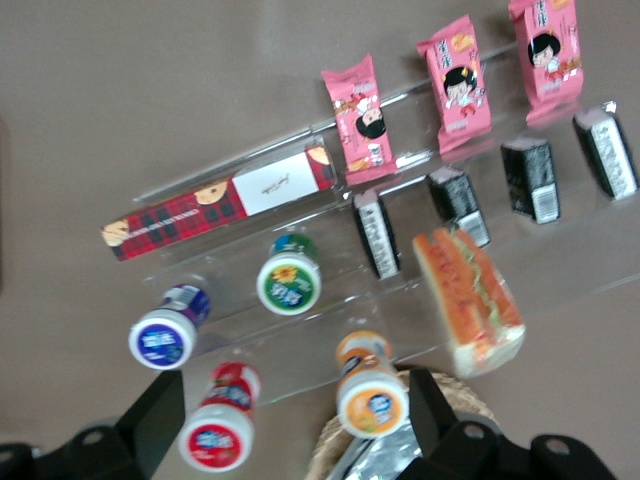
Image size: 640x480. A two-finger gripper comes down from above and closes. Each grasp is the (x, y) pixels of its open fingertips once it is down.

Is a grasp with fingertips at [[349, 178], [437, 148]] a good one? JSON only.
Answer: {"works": false, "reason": "misses"}

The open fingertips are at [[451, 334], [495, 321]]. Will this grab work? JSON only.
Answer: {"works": false, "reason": "too_narrow"}

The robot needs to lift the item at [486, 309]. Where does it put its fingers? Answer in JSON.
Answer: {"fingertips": [[421, 328], [527, 298]]}

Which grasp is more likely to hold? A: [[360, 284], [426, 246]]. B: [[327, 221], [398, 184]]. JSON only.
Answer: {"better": "B", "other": "blocked"}

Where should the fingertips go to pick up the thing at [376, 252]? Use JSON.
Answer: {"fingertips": [[338, 250], [399, 185]]}

